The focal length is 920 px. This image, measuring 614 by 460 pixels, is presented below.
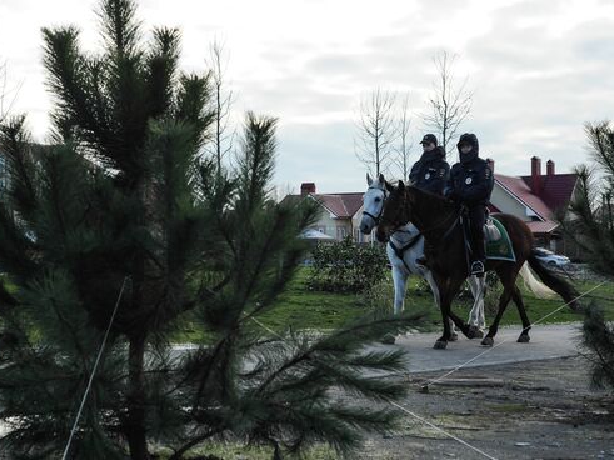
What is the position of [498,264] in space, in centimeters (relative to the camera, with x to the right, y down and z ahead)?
(315, 57, 1523)

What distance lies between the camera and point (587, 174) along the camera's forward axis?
26.3 feet

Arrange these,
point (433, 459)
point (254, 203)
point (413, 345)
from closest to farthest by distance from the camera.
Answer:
point (254, 203)
point (433, 459)
point (413, 345)

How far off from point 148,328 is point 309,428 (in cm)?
89

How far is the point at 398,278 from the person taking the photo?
14.9 m

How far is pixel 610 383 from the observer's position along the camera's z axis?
7759 millimetres

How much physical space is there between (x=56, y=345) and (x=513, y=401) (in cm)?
605

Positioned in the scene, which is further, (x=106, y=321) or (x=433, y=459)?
(x=433, y=459)

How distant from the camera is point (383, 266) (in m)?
24.6

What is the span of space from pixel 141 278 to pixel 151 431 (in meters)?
0.69

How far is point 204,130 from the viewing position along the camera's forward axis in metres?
4.72

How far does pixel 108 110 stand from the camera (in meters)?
4.60

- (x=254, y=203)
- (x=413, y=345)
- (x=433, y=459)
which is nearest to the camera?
(x=254, y=203)

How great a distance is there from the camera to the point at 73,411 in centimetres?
386

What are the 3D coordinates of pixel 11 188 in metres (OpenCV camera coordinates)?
(-1.38, -0.20, 4.30)

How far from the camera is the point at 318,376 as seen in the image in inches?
172

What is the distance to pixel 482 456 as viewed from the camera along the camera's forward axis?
603cm

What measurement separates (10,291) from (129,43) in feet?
4.97

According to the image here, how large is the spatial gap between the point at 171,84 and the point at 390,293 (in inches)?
671

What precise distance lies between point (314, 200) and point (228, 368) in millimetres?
868

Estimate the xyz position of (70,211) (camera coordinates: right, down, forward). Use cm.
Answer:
(-103, -8, 399)

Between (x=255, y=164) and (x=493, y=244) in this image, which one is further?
(x=493, y=244)
